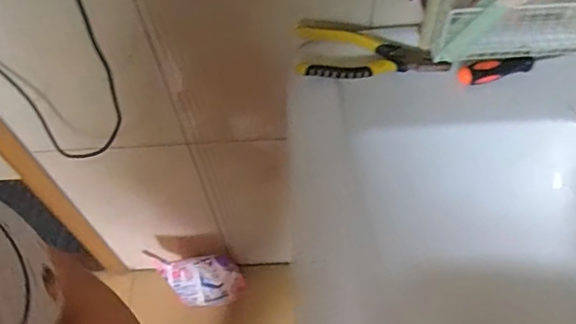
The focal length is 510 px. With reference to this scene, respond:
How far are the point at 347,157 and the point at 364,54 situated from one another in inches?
5.23

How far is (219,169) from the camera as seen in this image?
0.987 meters

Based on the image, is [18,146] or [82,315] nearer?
[82,315]

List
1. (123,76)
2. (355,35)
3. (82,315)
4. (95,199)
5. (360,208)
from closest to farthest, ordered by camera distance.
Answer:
1. (82,315)
2. (355,35)
3. (360,208)
4. (123,76)
5. (95,199)

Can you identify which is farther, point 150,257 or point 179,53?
point 150,257

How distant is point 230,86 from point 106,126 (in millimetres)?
235

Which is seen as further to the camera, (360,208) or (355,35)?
(360,208)

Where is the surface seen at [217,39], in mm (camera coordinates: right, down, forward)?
(-104, -183, 751)

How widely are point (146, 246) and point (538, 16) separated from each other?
0.998 metres

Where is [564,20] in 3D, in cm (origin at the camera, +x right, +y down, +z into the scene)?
(28.1, -14.4, 51.3)

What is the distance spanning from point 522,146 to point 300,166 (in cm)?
28.0

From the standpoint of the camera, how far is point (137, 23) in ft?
2.356

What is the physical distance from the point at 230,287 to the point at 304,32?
0.744 metres

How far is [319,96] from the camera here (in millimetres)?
617

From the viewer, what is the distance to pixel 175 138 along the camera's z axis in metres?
0.893

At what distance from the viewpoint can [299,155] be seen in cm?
68.8

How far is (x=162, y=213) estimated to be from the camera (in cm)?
111.7

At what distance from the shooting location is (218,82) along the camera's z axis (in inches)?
32.29

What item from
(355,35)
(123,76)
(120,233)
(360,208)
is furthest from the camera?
(120,233)

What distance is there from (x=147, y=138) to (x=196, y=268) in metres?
0.420

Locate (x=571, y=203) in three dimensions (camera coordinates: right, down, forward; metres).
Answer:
(0.331, 0.049, 0.591)

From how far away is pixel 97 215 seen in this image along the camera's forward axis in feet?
3.668

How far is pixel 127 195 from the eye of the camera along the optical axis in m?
1.048
